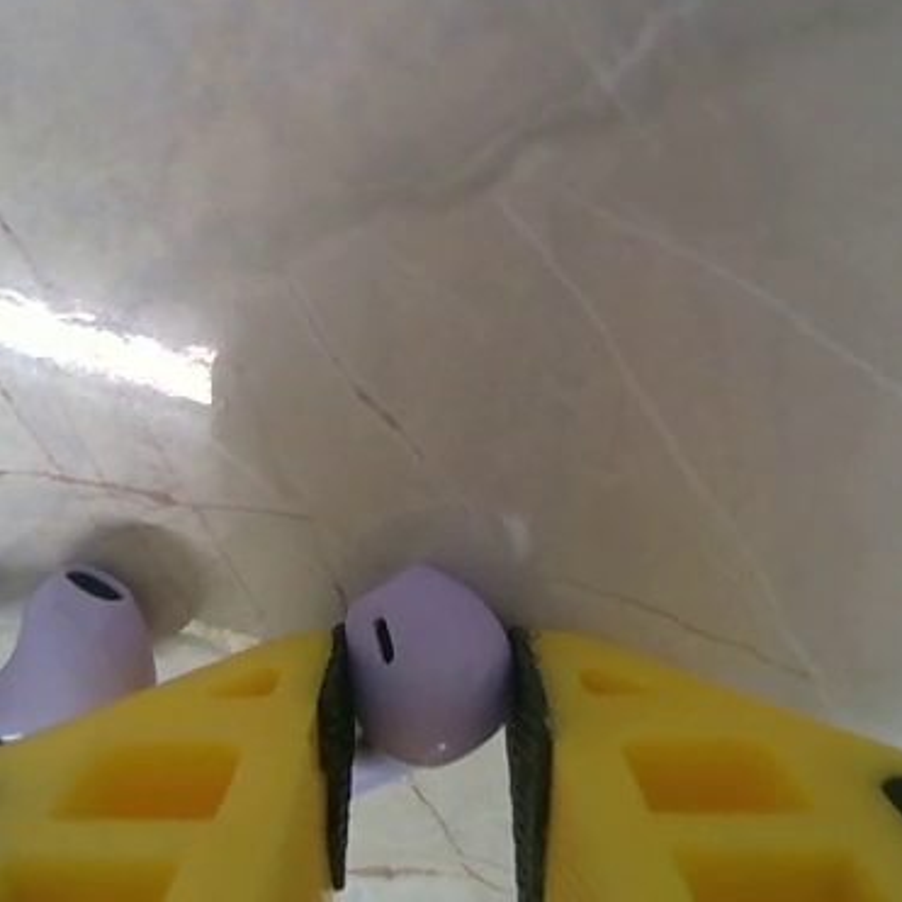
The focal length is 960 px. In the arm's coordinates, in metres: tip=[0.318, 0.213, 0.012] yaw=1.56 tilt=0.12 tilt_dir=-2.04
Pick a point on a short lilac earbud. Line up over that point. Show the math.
Short lilac earbud: pixel (429, 645)
Spot straight below the gripper: (429, 681)
Error right in the picture ≈ 0.001 m
Error up in the picture ≈ 0.010 m
Picture right, in the arm's axes = (cos(yaw), sin(yaw)) = (cos(1.56), sin(1.56)) = (0.011, 1.000)
Picture up, in the arm's axes = (-sin(yaw), cos(yaw)) = (-1.000, 0.011)
Move = error right × picture right + error up × picture up = 0.001 × (0.011, 1.000) + 0.010 × (-1.000, 0.011) = (-0.010, 0.001) m
Goal = tip + move = (0.318, 0.213) + (-0.010, 0.001) = (0.308, 0.214) m
Length of the move = √((-0.010)² + 0.001²) = 0.010 m
Lined up before the move (within 0.02 m)? 0.010 < 0.02, so yes
